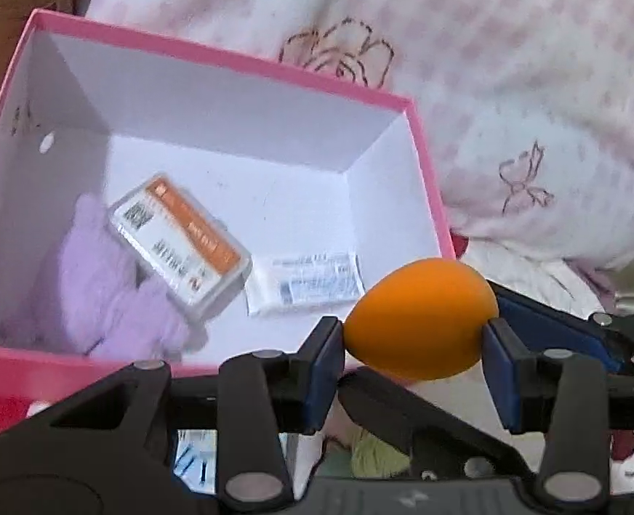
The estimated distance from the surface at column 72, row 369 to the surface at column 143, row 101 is 212 millimeters.
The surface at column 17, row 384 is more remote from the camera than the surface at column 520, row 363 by 143 millimeters.
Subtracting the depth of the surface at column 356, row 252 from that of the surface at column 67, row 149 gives -81 millimeters.
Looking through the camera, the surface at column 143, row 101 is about 361 millimeters away.
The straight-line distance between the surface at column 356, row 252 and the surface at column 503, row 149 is 156 millimeters.
